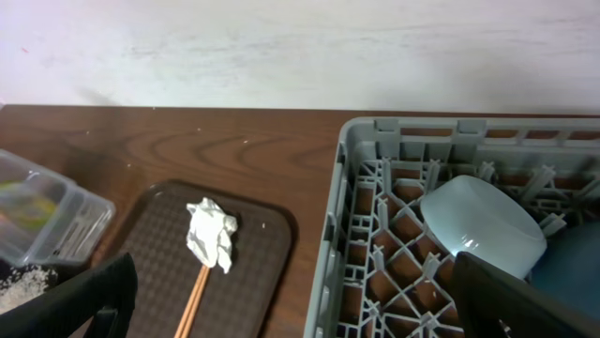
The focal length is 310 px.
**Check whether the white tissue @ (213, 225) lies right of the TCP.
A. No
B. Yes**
A.

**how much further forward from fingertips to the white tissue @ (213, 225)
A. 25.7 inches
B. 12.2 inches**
B.

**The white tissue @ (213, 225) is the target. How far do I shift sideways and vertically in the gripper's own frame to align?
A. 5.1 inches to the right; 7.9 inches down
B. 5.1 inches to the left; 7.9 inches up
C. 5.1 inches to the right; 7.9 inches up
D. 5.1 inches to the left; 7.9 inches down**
D.

